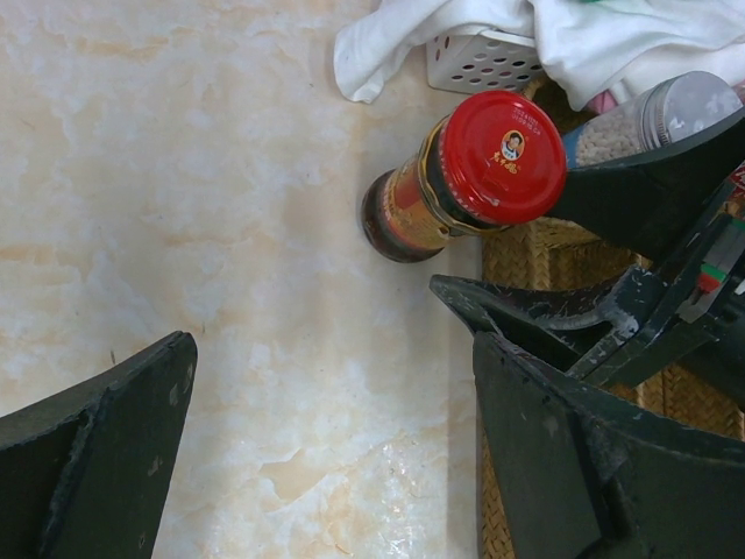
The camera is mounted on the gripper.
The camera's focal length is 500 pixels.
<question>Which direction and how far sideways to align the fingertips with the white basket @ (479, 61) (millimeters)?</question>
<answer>Right 101 millimetres.</answer>
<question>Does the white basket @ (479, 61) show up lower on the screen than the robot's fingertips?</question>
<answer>No.</answer>
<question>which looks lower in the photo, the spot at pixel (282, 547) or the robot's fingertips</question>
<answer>The spot at pixel (282, 547).</answer>
